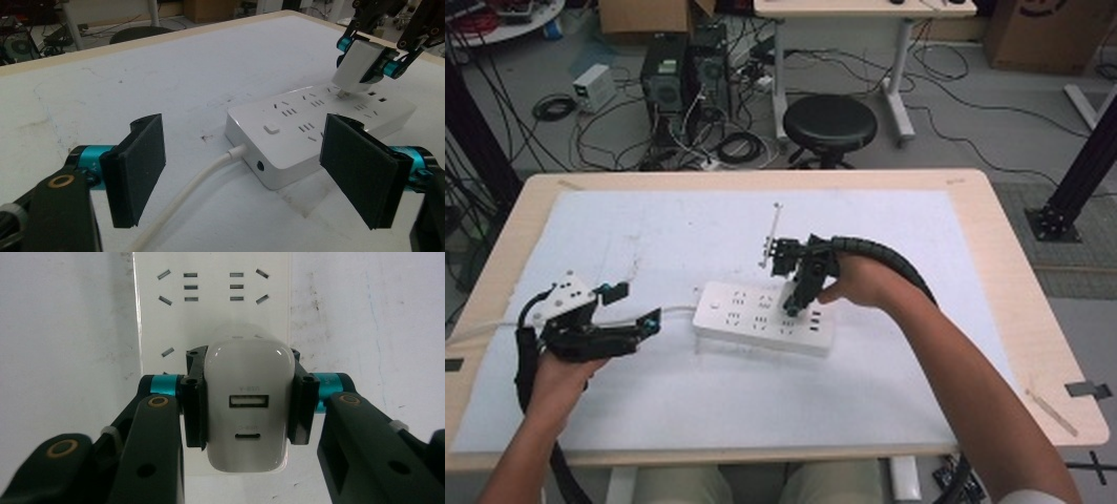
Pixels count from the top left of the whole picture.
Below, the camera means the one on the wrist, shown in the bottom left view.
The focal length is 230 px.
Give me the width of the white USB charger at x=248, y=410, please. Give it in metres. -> Approximately 0.03 metres.
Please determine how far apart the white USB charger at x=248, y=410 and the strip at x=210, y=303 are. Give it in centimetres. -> Approximately 7 centimetres.
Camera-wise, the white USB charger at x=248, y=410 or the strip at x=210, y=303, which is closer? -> That's the white USB charger.
